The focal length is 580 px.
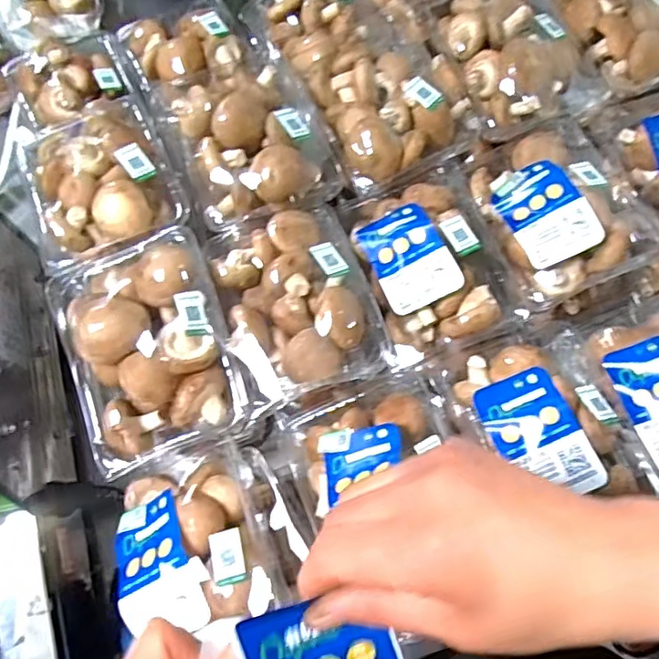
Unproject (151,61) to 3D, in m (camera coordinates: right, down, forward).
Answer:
(-0.187, -0.281, 0.609)

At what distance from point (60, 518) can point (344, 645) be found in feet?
1.180

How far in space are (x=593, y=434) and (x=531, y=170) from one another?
0.228 metres

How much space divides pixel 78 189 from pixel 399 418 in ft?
1.049

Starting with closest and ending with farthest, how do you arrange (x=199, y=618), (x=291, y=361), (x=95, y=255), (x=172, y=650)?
(x=172, y=650) < (x=199, y=618) < (x=291, y=361) < (x=95, y=255)

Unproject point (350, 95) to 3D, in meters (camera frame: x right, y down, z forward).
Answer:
(0.020, -0.222, 0.551)

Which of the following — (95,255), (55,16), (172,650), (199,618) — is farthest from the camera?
(55,16)

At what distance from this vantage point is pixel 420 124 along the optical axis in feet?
1.735

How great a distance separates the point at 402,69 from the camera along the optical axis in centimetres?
54.9

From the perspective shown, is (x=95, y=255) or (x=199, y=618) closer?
(x=199, y=618)

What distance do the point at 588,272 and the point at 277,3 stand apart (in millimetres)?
427

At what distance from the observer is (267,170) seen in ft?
1.577

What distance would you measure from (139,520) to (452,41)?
0.498 meters

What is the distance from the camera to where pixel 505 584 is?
19.9cm

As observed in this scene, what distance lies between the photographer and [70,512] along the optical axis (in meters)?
0.538

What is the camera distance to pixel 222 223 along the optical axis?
50.1 centimetres

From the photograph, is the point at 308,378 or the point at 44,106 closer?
the point at 308,378

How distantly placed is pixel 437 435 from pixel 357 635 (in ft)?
0.654

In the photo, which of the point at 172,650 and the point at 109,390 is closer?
the point at 172,650

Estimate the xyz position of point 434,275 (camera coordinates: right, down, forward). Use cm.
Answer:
(8.4, -4.3, 46.5)

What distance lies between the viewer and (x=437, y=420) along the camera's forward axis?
1.421 feet

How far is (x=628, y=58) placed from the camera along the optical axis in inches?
21.48

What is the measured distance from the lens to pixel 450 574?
0.199 meters
